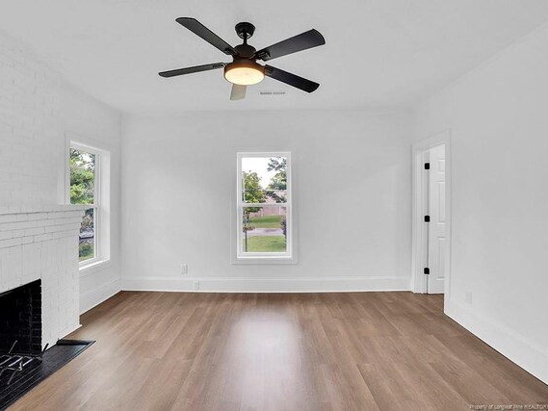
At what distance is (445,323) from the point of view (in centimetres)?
341

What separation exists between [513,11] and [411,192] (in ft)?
8.68

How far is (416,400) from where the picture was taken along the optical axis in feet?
6.90

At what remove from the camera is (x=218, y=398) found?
2085mm

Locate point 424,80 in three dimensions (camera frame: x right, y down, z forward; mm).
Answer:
(1663, -1389, 3467)

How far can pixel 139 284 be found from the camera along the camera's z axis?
4526mm

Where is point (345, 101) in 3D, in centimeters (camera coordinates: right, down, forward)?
(95, -140, 416)

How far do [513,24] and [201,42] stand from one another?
2.42 m

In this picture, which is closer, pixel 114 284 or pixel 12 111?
pixel 12 111

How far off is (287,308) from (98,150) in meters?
3.22

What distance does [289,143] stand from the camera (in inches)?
179

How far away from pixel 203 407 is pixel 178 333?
4.04 ft

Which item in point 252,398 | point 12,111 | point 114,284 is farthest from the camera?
point 114,284

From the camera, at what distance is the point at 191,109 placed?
4372mm

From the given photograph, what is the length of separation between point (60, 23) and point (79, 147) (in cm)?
177

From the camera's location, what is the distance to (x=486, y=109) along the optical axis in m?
3.02

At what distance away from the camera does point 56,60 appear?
2.83m

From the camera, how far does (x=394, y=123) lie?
458 cm

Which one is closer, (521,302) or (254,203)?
(521,302)

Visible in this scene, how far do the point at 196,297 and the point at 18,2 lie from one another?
3.53 m

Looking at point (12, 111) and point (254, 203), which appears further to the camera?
point (254, 203)

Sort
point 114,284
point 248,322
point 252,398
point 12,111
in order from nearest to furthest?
point 252,398, point 12,111, point 248,322, point 114,284

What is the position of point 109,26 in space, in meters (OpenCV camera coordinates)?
(-1.25, -1.36, 2.30)
